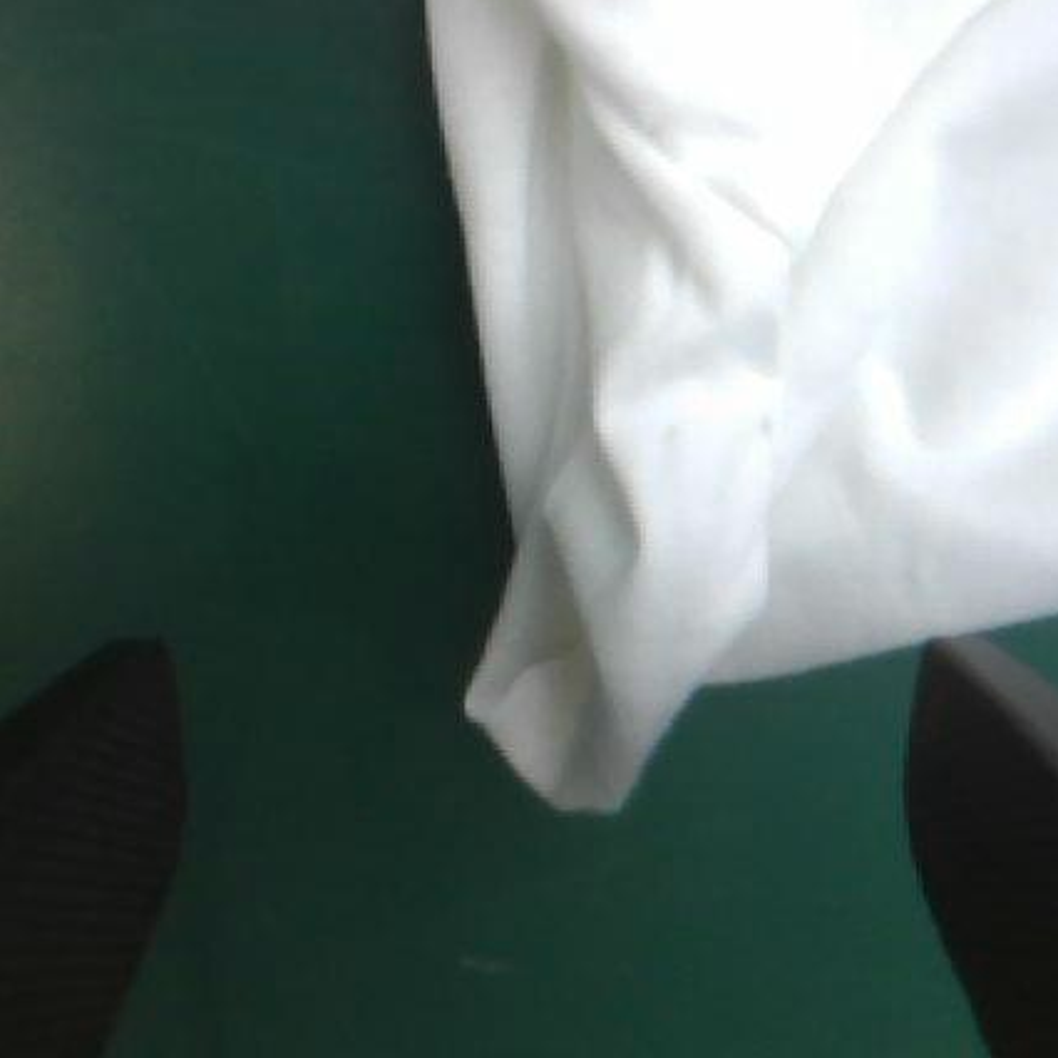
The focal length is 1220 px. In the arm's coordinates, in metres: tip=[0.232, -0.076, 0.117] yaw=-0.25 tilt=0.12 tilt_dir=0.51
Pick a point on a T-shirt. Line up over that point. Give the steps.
T-shirt: at (579, 726)
Where the gripper would land: (539, 621)
Offset right in the image: about 0.003 m
Offset up in the image: about -0.009 m
Image right, in the arm's axes = (cos(yaw), sin(yaw)) = (cos(-0.25), sin(-0.25)) = (0.969, -0.247)
Image up, in the arm's axes = (-sin(yaw), cos(yaw)) = (0.247, 0.969)
Move = offset right * image right + offset up * image up = 0.003 * (0.969, -0.247) + (-0.009) * (0.247, 0.969) = (0.001, -0.009) m
Target = tip + move = (0.232, -0.076) + (0.001, -0.009) = (0.233, -0.085) m
Distance to move = sqrt(0.001^2 + (-0.009)^2) = 0.009 m
Lined up to begin with (within 0.02 m)? 0.009 < 0.02, so yes
